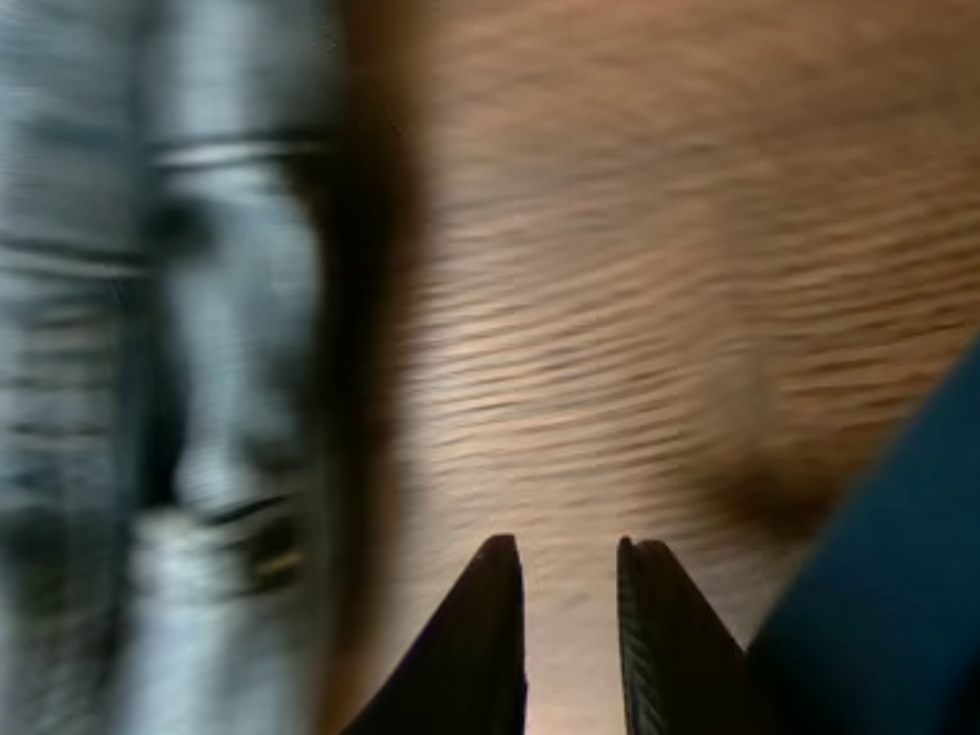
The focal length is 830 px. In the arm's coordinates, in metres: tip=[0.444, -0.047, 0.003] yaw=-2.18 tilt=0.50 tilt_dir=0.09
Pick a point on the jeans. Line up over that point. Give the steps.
Jeans: at (60, 32)
Where the gripper would land: (628, 528)
Gap right in the picture ≈ -0.062 m
Gap up in the picture ≈ 0.063 m
Picture right, in the arm's axes = (cos(yaw), sin(yaw)) = (cos(-2.18), sin(-2.18)) = (-0.572, -0.820)
Picture up, in the arm's axes = (-sin(yaw), cos(yaw)) = (0.820, -0.572)
Move = gap right × picture right + gap up × picture up = -0.062 × (-0.572, -0.820) + 0.063 × (0.820, -0.572) = (0.087, 0.015) m
Goal = tip + move = (0.444, -0.047) + (0.087, 0.015) = (0.531, -0.032) m
Distance to move = √(0.087² + 0.015²) = 0.088 m
Lined up already (within 0.02 m)? 0.088 ≥ 0.02, so no
